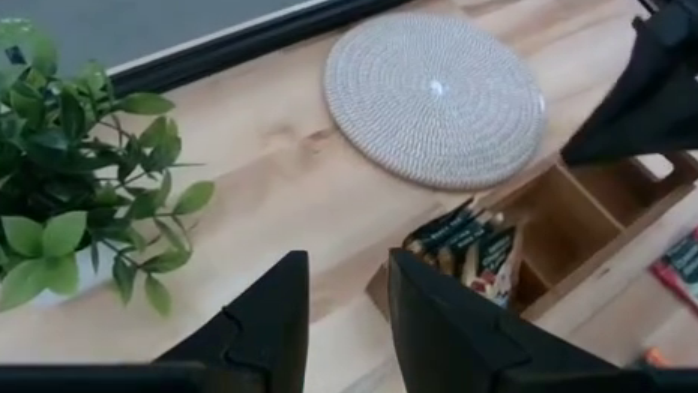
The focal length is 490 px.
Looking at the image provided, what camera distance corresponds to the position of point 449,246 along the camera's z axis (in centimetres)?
28.6

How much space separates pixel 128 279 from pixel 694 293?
0.395 meters

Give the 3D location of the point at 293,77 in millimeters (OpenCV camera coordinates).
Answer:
(-49, -104, 421)

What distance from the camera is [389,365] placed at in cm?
31.6

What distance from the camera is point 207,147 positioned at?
0.371m

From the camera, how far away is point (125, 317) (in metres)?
0.299

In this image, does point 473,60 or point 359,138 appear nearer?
point 359,138

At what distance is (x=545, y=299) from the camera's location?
306 millimetres

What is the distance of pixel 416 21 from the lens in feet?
1.559

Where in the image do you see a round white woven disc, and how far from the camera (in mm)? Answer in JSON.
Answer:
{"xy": [434, 93], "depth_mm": 432}

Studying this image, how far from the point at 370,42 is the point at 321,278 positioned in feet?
0.757

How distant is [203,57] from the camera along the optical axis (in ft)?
1.301

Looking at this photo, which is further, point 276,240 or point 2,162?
point 276,240

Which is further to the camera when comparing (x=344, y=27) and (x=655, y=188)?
(x=344, y=27)

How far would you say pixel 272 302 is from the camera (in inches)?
3.07

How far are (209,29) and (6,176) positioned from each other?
1484mm

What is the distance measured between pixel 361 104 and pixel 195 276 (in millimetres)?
195

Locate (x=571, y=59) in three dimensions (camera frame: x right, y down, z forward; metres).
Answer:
(0.218, -0.136, 0.495)
